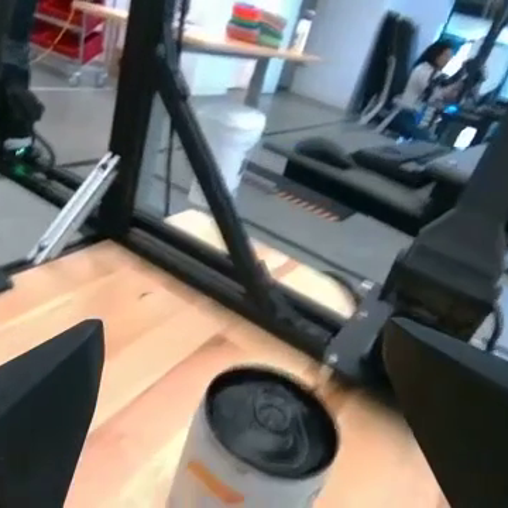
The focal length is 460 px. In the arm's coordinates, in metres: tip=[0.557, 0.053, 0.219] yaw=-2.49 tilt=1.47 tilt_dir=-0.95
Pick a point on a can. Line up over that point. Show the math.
Can: pixel (267, 424)
Where the gripper would land: below the picture
Error right in the picture ≈ 0.031 m
Error up in the picture ≈ 0.038 m
Picture right, in the arm's axes = (cos(yaw), sin(yaw)) = (cos(-2.49), sin(-2.49)) = (-0.795, -0.606)
Picture up, in the arm's axes = (-sin(yaw), cos(yaw)) = (0.606, -0.795)
Move = error right · picture right + error up · picture up = 0.031 · (-0.795, -0.606) + 0.038 · (0.606, -0.795) = (-0.002, -0.049) m
Target = tip + move = (0.557, 0.053) + (-0.002, -0.049) = (0.555, 0.004) m
Distance to move = √((-0.002)² + (-0.049)²) = 0.049 m
Lined up before the move (within 0.02 m)? 0.049 ≥ 0.02, so no
